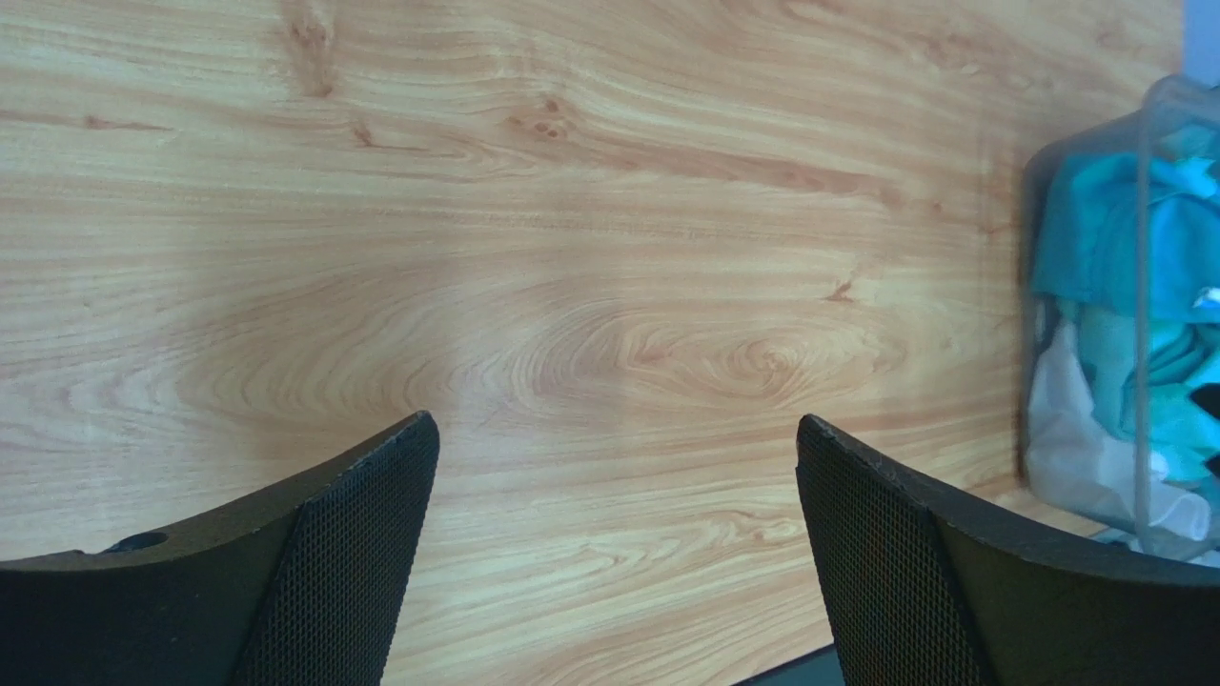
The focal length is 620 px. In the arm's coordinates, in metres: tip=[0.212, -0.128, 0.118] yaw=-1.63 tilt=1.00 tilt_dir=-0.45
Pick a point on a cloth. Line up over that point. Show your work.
Cloth: pixel (1087, 234)
Spot straight below the gripper: (475, 400)
Error right in the picture: about 0.422 m
Error up in the picture: about 0.107 m
Picture right, in the arm's axes = (cos(yaw), sin(yaw)) = (cos(-1.63), sin(-1.63)) = (-0.059, -0.998)
Picture up, in the arm's axes = (-sin(yaw), cos(yaw)) = (0.998, -0.059)
Move = error right * picture right + error up * picture up = 0.422 * (-0.059, -0.998) + 0.107 * (0.998, -0.059) = (0.082, -0.427) m
Goal = tip + move = (0.212, -0.128) + (0.082, -0.427) = (0.294, -0.555) m
Distance to move = sqrt(0.082^2 + (-0.427)^2) = 0.435 m
Lined up before moving (within 0.02 m)? 0.435 >= 0.02, so no
